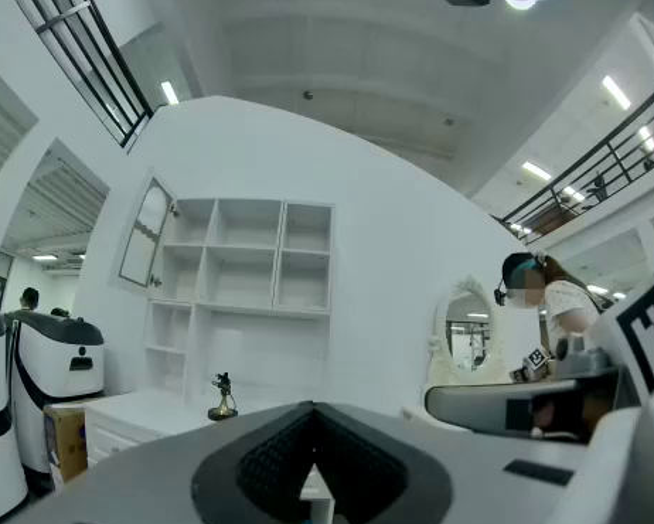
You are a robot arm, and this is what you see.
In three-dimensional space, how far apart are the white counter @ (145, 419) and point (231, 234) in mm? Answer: 1154 mm
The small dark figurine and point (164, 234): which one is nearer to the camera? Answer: the small dark figurine
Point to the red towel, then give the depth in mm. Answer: not in the image
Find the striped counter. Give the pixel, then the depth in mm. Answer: no striped counter visible
